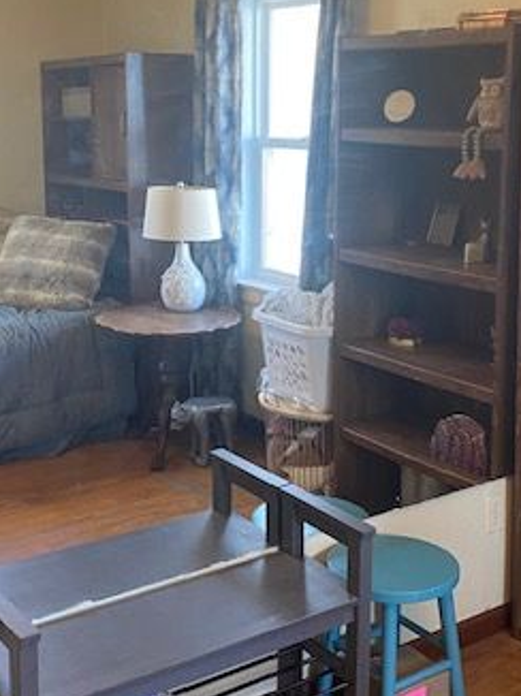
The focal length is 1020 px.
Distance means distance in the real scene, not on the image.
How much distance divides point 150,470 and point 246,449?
297mm

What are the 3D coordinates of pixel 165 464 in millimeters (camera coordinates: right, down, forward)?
(-236, 286, 2574)

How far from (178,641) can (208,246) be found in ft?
3.45

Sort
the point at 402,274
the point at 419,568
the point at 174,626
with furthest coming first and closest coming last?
the point at 402,274 > the point at 419,568 > the point at 174,626

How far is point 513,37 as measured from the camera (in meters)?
2.52

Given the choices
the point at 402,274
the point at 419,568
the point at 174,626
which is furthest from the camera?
the point at 402,274

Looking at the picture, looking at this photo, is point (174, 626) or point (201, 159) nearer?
point (174, 626)

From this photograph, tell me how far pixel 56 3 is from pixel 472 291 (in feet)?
4.53

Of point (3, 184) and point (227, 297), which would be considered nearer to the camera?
point (3, 184)

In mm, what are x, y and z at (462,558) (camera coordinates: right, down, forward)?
(536, 555, 2762)

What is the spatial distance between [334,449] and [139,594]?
1036 mm

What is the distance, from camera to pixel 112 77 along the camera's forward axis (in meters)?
2.28

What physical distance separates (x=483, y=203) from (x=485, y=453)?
2.26 feet

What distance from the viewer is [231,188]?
8.62 ft

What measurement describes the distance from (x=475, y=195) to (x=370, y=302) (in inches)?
17.5

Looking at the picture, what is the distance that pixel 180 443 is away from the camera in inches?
103

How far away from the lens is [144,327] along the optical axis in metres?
2.57

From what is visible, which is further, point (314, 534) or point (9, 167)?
point (314, 534)

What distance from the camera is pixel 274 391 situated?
2859mm

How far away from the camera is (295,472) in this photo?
116 inches

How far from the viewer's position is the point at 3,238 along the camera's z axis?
86.4 inches

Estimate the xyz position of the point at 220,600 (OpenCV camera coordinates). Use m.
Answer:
(-0.08, 0.50, 2.08)

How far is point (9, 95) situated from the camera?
2.13 metres
